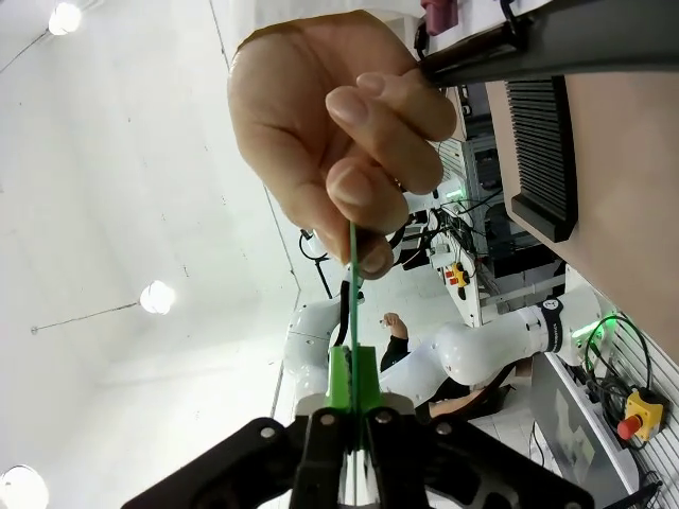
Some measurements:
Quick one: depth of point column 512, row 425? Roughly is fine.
around 261 centimetres
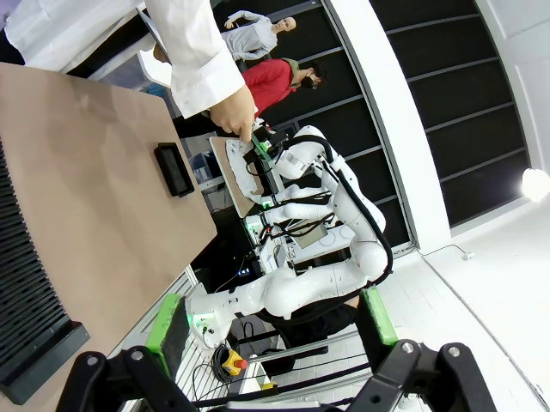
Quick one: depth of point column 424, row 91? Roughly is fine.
around 443 centimetres
